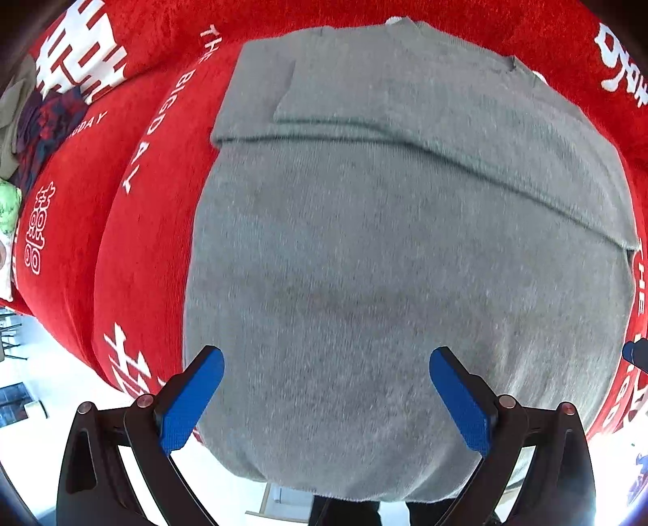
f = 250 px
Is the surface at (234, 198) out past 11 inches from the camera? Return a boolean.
False
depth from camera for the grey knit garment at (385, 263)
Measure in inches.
Somewhere near 5.3 inches.
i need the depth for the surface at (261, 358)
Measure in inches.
About 5.4 inches.
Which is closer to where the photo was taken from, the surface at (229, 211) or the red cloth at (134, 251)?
The surface at (229, 211), I think.
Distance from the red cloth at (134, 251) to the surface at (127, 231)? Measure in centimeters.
Straight line: 2.8 centimeters.
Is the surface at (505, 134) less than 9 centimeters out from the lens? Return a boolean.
False
